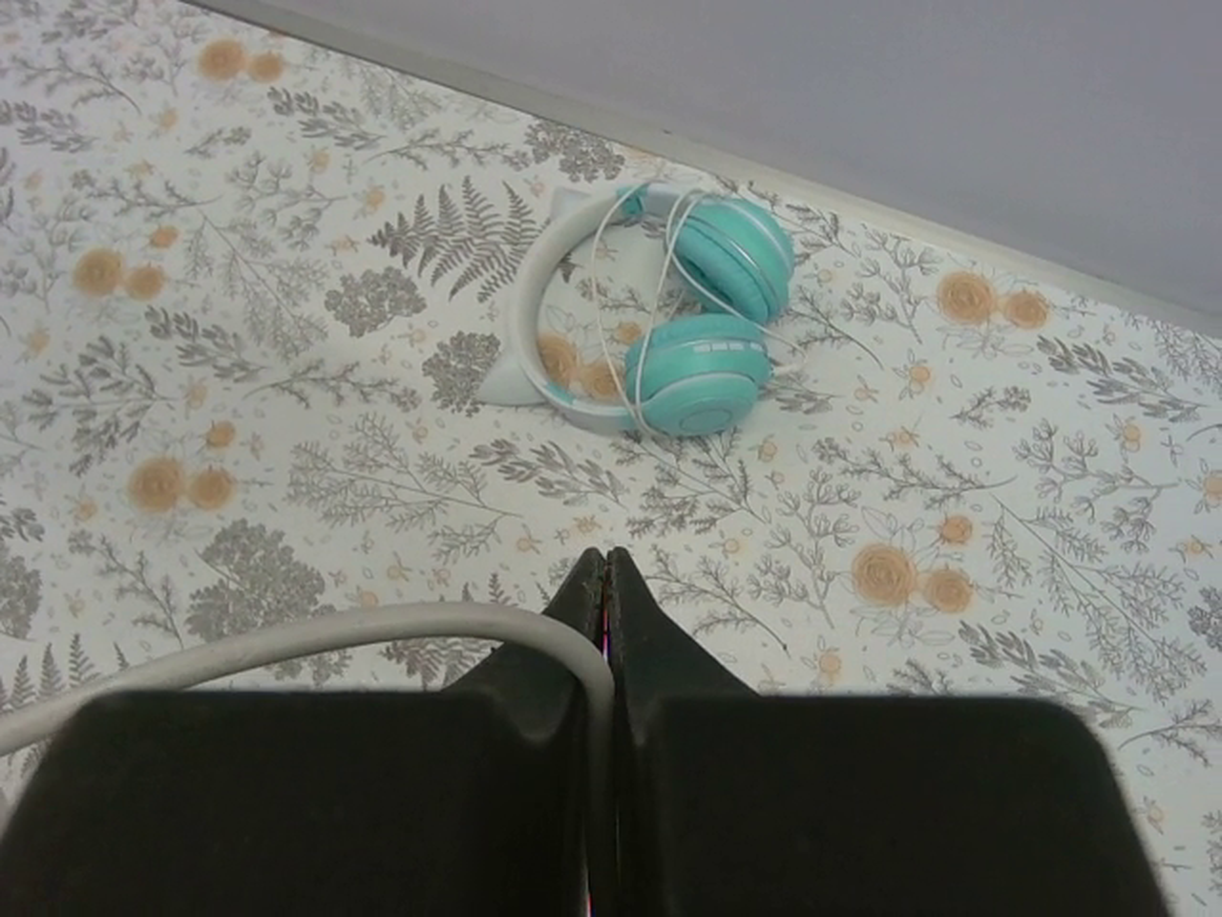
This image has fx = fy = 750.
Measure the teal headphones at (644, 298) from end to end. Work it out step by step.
True size ~ 17.1 cm
Edges: (615, 431), (669, 186)
Size in pixels = sqrt((669 - 615)**2 + (431 - 186)**2) = 251 px
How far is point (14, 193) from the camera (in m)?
0.591
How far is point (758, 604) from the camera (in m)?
0.476
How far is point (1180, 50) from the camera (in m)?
0.369
